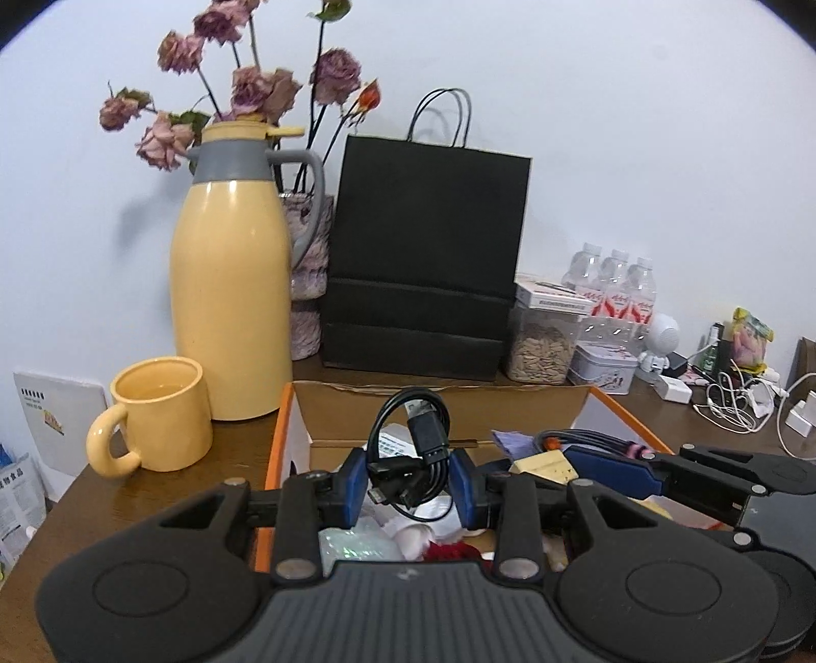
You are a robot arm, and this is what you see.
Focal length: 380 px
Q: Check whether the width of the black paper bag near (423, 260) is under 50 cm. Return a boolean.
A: True
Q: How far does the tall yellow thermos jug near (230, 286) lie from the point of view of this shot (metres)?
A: 0.328 m
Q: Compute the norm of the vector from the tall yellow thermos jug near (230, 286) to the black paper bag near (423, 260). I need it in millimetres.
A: 258 mm
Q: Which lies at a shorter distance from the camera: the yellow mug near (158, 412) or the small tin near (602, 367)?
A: The yellow mug
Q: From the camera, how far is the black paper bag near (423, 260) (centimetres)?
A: 49.1 cm
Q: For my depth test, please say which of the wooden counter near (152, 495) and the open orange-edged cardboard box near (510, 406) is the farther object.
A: The open orange-edged cardboard box
